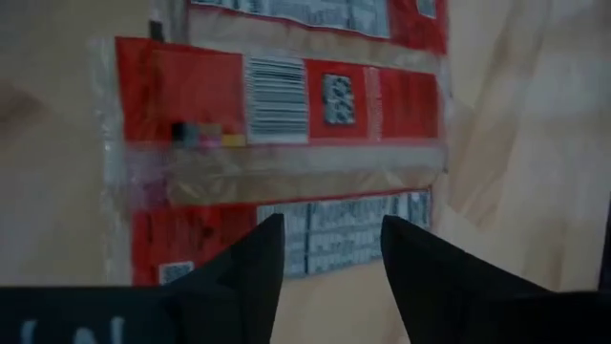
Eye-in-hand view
the bag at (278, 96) left/right of gripper ... Left.
distance camera to the bag ... 5.2 inches.
